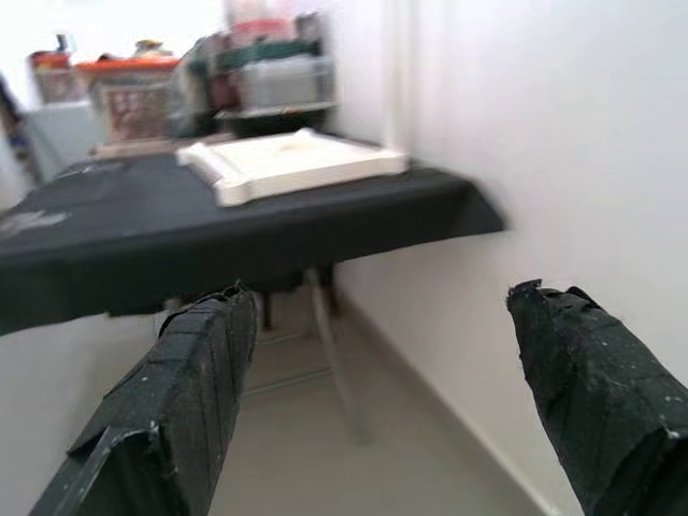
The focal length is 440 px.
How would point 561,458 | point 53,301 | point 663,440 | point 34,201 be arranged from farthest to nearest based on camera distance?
point 34,201, point 53,301, point 561,458, point 663,440

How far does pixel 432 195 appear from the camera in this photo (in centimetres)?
74.1

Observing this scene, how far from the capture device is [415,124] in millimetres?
944

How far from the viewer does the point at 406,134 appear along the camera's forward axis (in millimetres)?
969

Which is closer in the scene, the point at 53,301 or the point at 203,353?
the point at 203,353

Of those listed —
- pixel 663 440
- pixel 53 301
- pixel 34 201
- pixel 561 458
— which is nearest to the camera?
pixel 663 440

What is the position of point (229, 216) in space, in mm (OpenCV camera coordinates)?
(-183, -58, 687)

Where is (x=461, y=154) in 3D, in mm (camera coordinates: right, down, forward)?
(220, -188, 832)

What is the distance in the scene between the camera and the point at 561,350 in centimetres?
8.1

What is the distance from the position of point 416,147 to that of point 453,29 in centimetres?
24.9

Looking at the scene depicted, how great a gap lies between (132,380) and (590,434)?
0.074m

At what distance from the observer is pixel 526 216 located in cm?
71.3

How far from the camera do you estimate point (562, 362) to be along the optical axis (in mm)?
80

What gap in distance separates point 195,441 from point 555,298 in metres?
0.073

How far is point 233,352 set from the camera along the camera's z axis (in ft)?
0.302

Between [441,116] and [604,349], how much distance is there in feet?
2.806

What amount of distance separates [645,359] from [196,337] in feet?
0.244

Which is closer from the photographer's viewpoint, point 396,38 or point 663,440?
point 663,440

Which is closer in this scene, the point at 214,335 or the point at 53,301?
the point at 214,335

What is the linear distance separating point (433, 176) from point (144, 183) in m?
0.608

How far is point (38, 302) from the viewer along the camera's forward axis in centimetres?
59.3

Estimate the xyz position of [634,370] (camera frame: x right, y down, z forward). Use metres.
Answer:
(0.044, 0.018, 0.067)

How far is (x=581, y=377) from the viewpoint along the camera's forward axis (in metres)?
0.075
